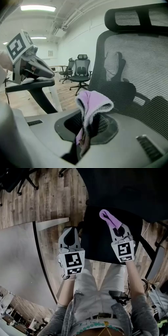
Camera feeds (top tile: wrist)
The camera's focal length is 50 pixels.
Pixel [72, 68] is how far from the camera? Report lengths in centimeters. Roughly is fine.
About 227 centimeters
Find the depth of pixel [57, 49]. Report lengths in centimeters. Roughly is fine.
About 390 centimeters
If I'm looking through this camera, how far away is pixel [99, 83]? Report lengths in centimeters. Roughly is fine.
About 21 centimeters
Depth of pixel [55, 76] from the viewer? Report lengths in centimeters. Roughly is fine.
About 320 centimeters
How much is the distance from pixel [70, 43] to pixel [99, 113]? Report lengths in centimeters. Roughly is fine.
About 297 centimeters
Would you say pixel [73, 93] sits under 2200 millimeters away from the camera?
Yes
